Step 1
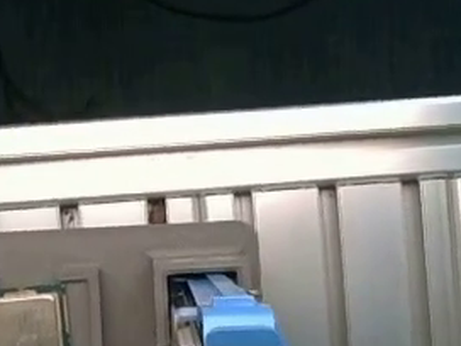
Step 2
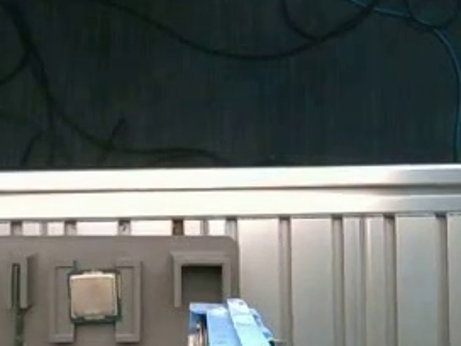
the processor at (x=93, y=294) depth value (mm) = 467
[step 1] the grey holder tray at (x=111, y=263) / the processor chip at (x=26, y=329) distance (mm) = 46
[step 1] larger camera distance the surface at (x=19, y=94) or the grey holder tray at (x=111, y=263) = surface at (x=19, y=94)
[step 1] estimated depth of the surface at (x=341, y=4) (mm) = 1188
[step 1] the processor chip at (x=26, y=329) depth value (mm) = 277
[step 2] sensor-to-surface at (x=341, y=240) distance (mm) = 508
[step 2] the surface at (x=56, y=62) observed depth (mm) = 1339
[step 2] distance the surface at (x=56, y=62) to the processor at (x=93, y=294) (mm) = 959
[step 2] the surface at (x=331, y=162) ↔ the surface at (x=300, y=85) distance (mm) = 166
